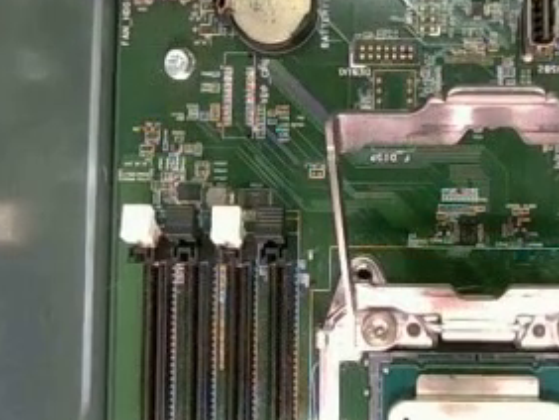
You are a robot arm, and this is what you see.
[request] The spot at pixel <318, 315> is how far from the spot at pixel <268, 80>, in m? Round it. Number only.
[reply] 0.06
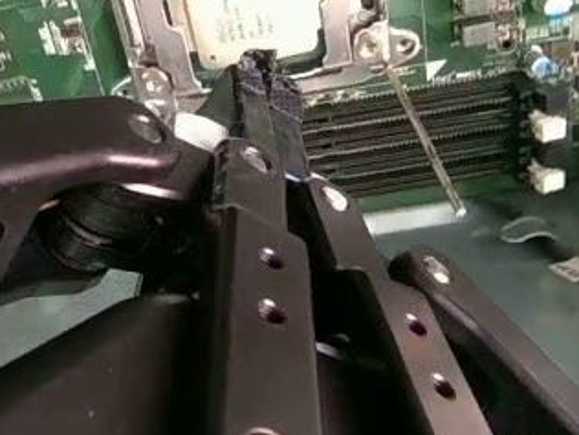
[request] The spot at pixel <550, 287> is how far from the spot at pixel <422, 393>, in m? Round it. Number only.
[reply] 0.17
